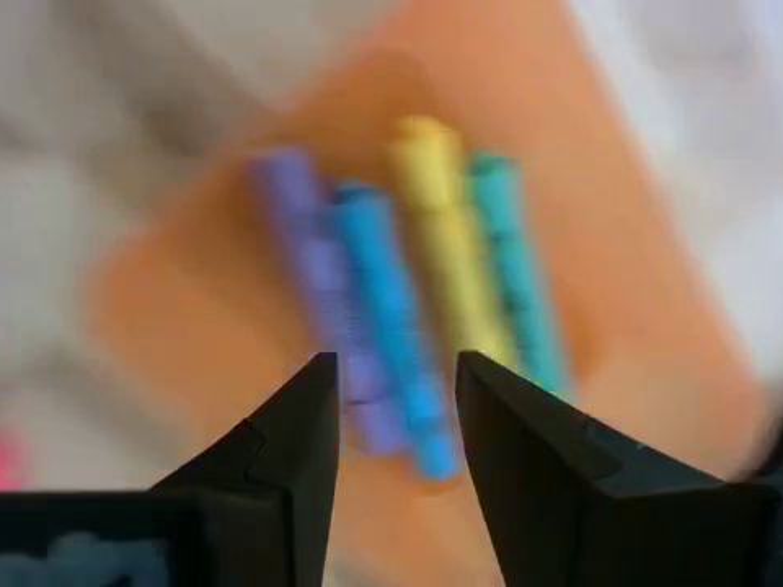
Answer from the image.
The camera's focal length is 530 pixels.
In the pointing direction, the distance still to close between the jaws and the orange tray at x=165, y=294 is 7.6 centimetres.
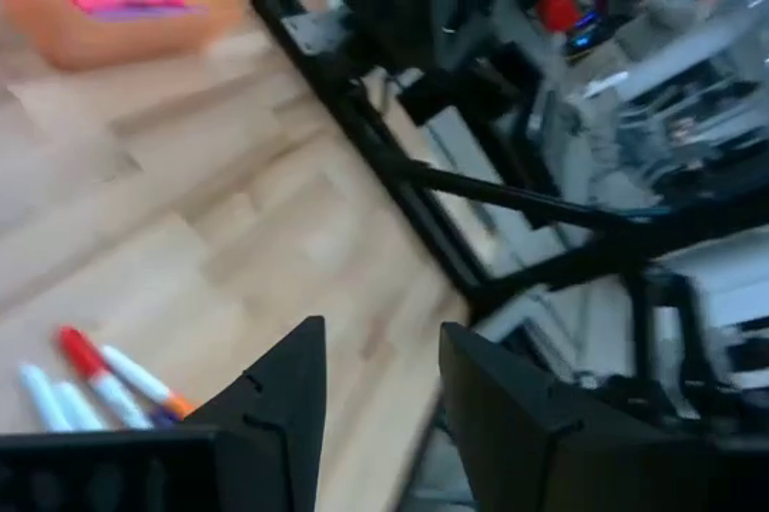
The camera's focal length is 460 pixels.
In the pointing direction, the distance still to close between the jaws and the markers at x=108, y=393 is 14.2 centimetres.
